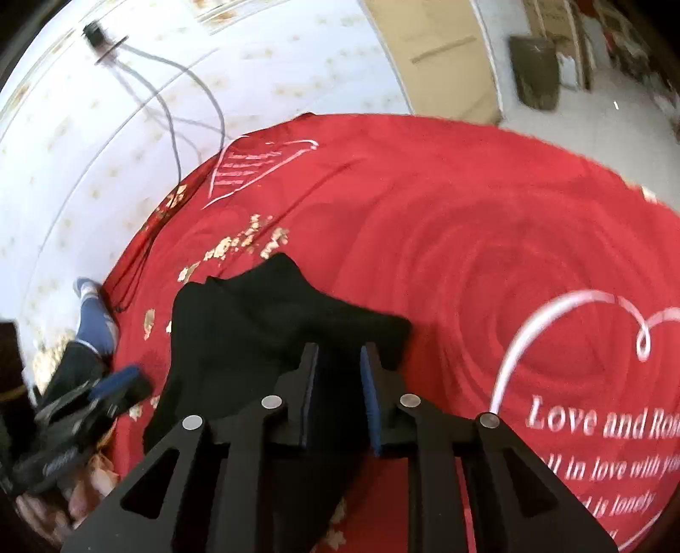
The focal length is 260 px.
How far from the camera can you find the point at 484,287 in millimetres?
139

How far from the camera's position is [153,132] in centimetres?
35.8

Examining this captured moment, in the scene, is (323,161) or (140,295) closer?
(323,161)

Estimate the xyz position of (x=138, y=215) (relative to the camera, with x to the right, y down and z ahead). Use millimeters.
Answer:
(-422, -148, 420)

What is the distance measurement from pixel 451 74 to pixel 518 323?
113.3cm

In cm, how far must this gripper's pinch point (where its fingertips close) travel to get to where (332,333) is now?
1.8

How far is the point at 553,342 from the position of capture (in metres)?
0.103

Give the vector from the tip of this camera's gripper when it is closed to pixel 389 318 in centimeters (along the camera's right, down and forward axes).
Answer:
(2.7, -1.8, 1.3)

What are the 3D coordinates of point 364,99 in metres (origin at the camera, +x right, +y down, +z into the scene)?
(0.073, -0.523, 0.599)

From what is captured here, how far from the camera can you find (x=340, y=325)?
14.4 cm

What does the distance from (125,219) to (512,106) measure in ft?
6.431

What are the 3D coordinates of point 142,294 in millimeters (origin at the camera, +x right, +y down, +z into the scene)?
(-344, 16, 364)

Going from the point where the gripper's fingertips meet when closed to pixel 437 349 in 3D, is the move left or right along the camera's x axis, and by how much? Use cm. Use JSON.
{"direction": "right", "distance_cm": 5.5}

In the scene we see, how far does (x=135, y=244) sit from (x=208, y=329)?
0.426 m

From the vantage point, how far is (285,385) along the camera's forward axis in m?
0.088

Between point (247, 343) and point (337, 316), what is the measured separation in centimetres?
6.6

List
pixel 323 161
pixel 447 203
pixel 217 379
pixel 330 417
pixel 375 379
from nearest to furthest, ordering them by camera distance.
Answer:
pixel 375 379 → pixel 330 417 → pixel 217 379 → pixel 447 203 → pixel 323 161

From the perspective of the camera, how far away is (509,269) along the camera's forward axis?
135 mm

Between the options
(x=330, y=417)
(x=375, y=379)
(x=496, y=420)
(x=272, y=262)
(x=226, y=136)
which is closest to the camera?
(x=496, y=420)

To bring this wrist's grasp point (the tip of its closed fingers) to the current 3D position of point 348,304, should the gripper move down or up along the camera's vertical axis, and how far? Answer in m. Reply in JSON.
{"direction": "up", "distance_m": 0.025}

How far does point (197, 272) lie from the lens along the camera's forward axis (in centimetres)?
30.2

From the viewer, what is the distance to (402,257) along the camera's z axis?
176 mm

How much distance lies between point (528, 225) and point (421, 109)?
0.848 m

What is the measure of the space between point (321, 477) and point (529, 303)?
14.9cm

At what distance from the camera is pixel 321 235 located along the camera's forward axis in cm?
22.6

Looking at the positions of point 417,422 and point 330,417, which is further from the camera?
point 330,417

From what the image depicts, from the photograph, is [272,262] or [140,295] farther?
[140,295]
